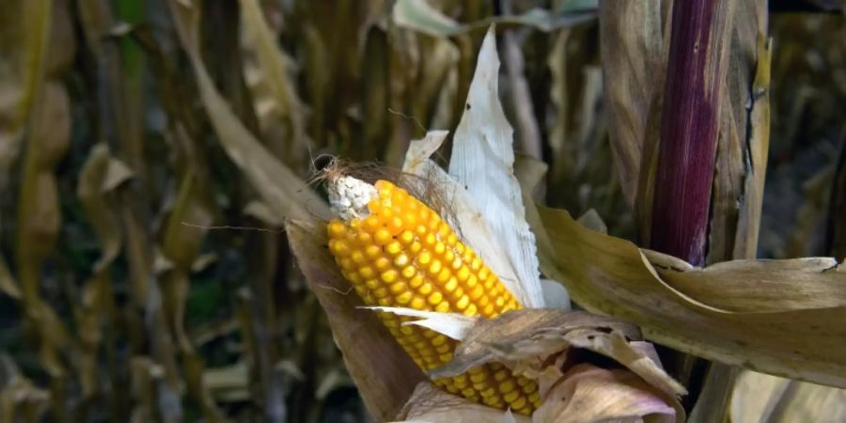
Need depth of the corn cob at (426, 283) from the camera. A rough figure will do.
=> 35 centimetres.
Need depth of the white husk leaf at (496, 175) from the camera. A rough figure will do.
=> 40 centimetres.
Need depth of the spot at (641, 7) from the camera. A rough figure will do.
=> 40 centimetres.
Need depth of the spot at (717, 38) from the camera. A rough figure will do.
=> 34 centimetres.
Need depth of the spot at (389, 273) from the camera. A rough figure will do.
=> 34 centimetres.
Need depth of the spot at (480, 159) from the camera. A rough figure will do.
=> 40 centimetres.
